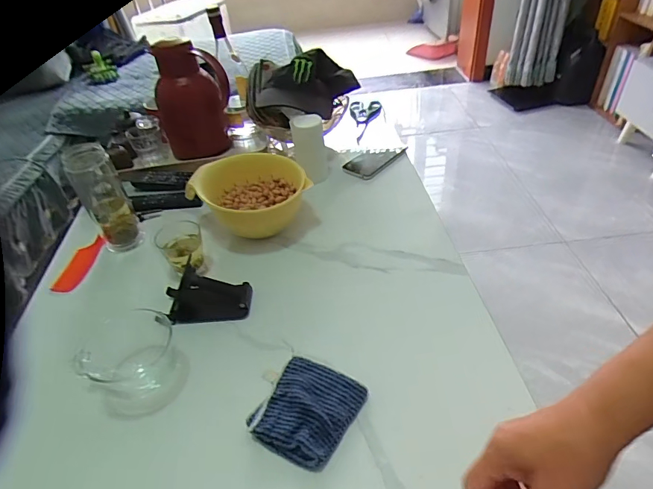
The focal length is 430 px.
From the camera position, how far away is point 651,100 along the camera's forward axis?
157.8 cm

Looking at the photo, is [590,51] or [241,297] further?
[590,51]

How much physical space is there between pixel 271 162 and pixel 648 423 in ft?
2.190

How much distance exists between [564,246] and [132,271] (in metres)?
1.318

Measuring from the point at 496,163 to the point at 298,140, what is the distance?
1328 mm

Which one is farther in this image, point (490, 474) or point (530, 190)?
point (530, 190)

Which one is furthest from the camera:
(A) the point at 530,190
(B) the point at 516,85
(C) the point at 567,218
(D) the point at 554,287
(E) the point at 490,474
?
(B) the point at 516,85

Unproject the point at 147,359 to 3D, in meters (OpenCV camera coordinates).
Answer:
(-0.240, 0.154, 0.576)

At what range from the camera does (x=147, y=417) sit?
53.4 cm

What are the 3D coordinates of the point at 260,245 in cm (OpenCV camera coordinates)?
(-11.6, 0.2, 76.0)

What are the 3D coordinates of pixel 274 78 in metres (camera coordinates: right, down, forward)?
(-0.110, -0.352, 0.912)

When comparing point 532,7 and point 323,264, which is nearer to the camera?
point 323,264

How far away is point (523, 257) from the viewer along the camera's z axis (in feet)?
4.606

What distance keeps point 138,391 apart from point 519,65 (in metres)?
2.379

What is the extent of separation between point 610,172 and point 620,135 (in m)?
0.251

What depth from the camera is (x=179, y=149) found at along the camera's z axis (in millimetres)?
1085

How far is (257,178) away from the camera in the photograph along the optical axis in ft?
2.728

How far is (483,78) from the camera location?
8.452 feet

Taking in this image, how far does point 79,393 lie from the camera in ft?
1.781

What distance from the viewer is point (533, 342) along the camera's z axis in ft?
3.706

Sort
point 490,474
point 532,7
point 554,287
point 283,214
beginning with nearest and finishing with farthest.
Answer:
point 490,474, point 283,214, point 554,287, point 532,7

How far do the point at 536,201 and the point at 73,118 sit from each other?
1746 millimetres

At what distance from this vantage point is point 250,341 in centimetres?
60.2
